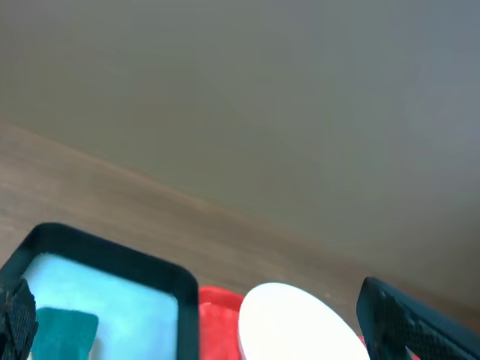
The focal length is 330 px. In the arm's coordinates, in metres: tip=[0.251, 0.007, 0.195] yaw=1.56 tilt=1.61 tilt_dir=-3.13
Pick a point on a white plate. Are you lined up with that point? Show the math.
White plate: at (296, 325)
Spot straight below the gripper: below the picture
Error right in the picture ~ 0.229 m
Error up in the picture ~ 0.235 m
Picture right, in the arm's axes = (cos(yaw), sin(yaw)) = (cos(1.56), sin(1.56)) = (0.011, 1.000)
Picture up, in the arm's axes = (-sin(yaw), cos(yaw)) = (-1.000, 0.011)
Move = error right * picture right + error up * picture up = 0.229 * (0.011, 1.000) + 0.235 * (-1.000, 0.011) = (-0.232, 0.232) m
New position = tip + move = (0.251, 0.007) + (-0.232, 0.232) = (0.019, 0.239) m
Length of the move = sqrt((-0.232)**2 + 0.232**2) = 0.328 m
Lined up (within 0.02 m)? 0.328 >= 0.02, so no
